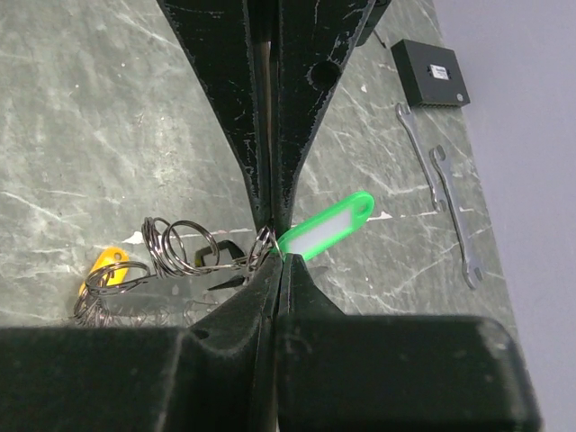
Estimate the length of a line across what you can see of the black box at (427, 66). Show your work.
Actual size ≈ 10.3 cm
Endpoints: (420, 43), (440, 105)
Size in pixels = √((440 - 420)² + (105 - 43)²) = 65 px
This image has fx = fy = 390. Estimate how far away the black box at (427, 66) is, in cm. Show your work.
Distance from the camera = focal length · actual size / size in pixels = 390 · 10.3 / 65 = 61.8 cm
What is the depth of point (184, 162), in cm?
34.1
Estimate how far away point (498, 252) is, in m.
0.669
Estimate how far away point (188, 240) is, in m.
0.327
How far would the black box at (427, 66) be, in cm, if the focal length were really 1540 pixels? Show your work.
Distance from the camera = focal length · actual size / size in pixels = 1540 · 10.3 / 65 = 244.0 cm
